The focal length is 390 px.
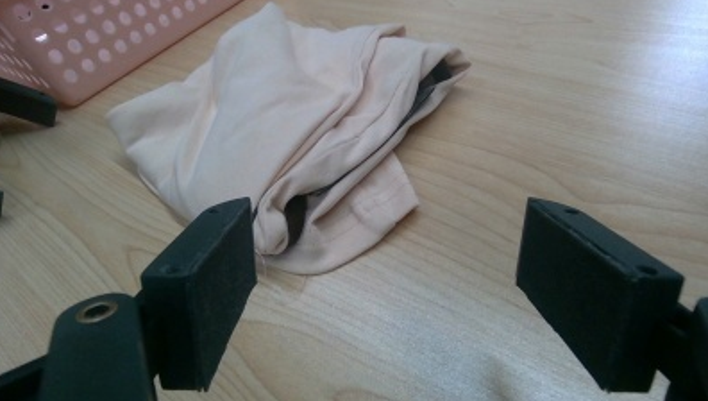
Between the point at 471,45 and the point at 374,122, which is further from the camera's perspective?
the point at 471,45

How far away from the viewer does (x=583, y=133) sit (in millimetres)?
193

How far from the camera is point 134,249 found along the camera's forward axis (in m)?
0.191

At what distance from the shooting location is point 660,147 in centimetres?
17.9

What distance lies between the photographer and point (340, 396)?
0.431 ft

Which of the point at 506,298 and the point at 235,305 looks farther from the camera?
the point at 506,298

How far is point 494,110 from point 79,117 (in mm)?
296

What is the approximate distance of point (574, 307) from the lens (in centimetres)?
7.9

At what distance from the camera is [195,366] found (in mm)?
68

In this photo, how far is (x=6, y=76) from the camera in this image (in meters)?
0.324

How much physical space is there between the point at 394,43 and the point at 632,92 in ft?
0.429

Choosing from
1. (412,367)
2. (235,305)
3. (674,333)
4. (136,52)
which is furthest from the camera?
(136,52)

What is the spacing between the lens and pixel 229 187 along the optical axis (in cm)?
17.0

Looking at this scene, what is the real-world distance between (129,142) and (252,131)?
0.093m

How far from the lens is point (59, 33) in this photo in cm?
27.4

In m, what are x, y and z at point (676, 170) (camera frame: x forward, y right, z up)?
(0.169, 0.141, 0.013)

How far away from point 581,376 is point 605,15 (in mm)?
251

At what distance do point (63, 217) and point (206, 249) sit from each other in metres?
0.198

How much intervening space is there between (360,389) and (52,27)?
0.314 m

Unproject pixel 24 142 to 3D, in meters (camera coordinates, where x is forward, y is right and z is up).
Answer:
(0.281, -0.241, 0.042)

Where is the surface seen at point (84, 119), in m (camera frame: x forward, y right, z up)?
(0.288, -0.201, 0.061)

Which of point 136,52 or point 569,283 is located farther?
point 136,52

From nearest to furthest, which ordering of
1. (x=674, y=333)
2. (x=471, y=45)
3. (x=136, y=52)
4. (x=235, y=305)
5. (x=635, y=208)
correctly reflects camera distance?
(x=674, y=333), (x=235, y=305), (x=635, y=208), (x=471, y=45), (x=136, y=52)
